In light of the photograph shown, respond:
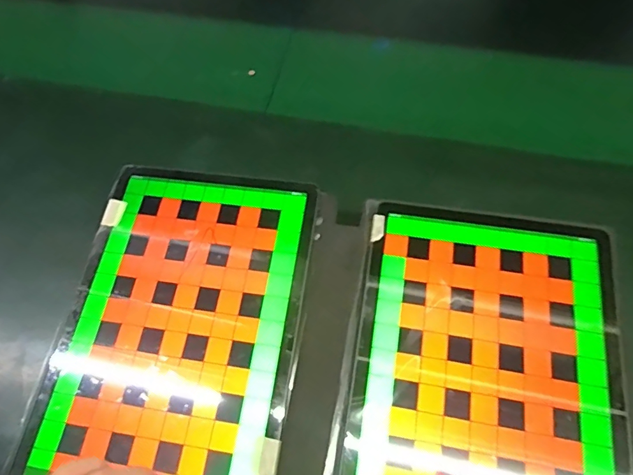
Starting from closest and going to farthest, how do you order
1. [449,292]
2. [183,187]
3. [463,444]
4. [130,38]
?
1. [463,444]
2. [449,292]
3. [183,187]
4. [130,38]

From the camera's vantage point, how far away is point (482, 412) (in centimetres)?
28.4

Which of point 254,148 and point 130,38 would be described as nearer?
point 254,148

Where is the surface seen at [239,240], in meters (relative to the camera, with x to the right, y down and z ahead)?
(-0.060, 0.003, 0.340)

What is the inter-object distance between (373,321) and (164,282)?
6.09 inches

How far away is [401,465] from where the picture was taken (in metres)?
0.267

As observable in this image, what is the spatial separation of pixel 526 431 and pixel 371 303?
0.404ft

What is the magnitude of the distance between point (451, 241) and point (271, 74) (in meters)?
0.269

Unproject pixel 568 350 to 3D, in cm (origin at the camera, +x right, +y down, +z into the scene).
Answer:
(16.3, 7.5, 30.4)

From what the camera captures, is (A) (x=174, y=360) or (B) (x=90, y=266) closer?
(A) (x=174, y=360)

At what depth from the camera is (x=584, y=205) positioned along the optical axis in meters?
0.402

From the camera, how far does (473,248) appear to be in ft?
1.122

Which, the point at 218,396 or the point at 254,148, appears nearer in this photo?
the point at 218,396

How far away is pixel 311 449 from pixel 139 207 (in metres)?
0.226

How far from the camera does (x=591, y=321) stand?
0.314 meters

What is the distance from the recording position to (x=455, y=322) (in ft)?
1.027

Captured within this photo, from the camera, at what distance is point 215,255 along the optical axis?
334 millimetres

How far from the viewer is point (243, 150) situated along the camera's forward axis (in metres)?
0.431

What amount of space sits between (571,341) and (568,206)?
0.458 feet

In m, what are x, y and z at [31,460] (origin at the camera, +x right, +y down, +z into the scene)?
(-0.183, 0.142, 0.260)

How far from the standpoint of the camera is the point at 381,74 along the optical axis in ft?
1.791

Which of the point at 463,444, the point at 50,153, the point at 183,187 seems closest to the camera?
the point at 463,444

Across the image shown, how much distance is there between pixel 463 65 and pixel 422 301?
1.073 ft
